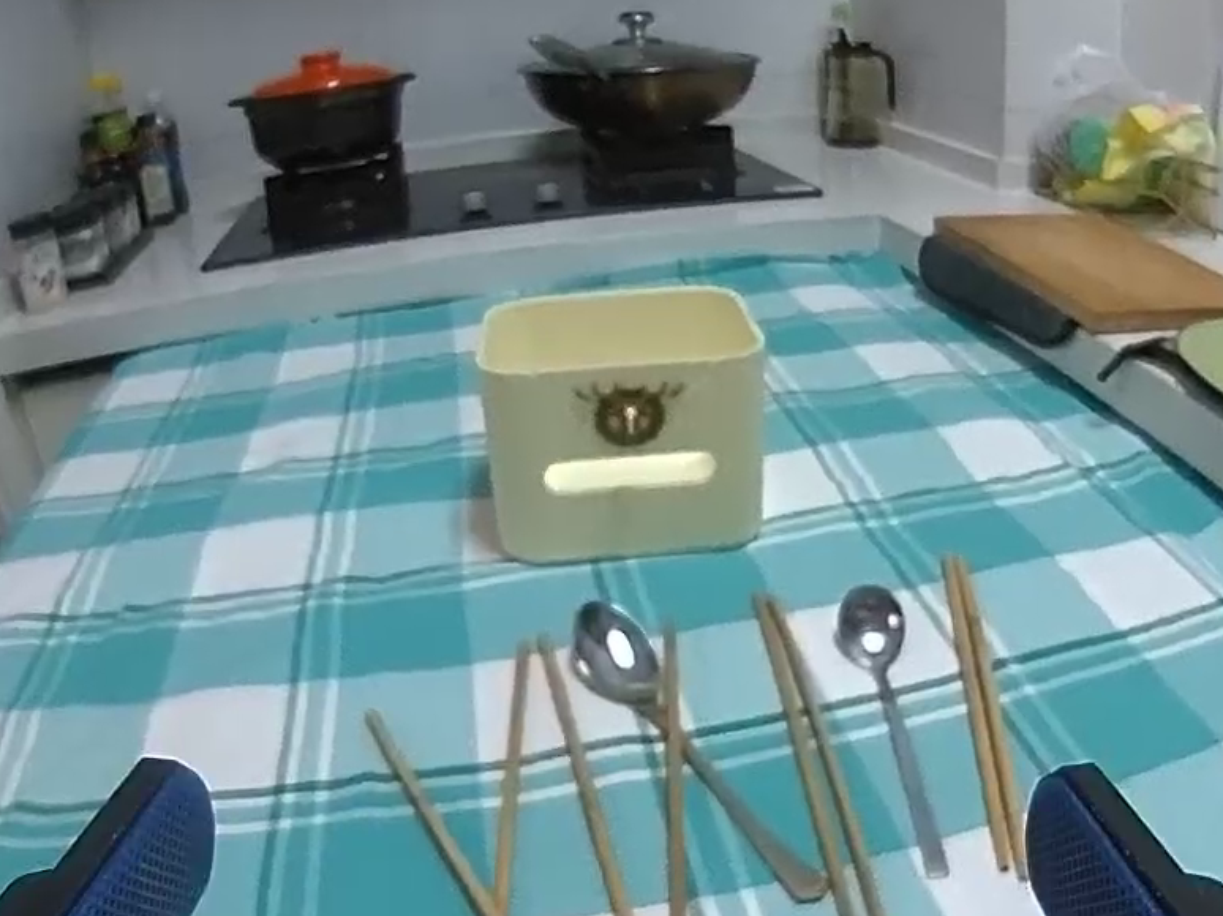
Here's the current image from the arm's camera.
Question: From the camera's view, is the claim 'the large spoon seen at (607,648) is not left of the small spoon seen at (871,627)' mistaken?
Answer: Yes

Question: Seen from the camera, does reaching the small spoon seen at (871,627) from its left put the hand between the large spoon seen at (607,648) and the small spoon seen at (871,627)?
Answer: Yes

